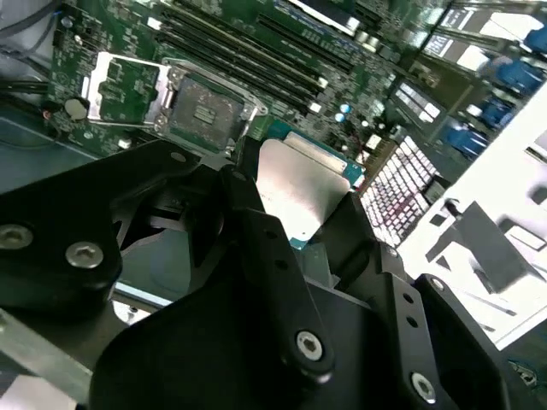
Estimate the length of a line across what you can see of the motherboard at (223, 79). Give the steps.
Physical span ≈ 31.4 cm
Opposite edges: (50, 79), (394, 79)
Span in pixels = 394 − 50 = 344 px
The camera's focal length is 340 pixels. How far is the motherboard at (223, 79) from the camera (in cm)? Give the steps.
Distance = focal length × physical span ÷ span in pixels = 340 × 31.4 ÷ 344 = 31.0 cm
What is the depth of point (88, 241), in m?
0.065
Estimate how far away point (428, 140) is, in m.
0.214
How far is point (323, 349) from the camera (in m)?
0.062
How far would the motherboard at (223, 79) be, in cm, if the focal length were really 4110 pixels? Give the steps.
Distance = focal length × physical span ÷ span in pixels = 4110 × 31.4 ÷ 344 = 375.2 cm
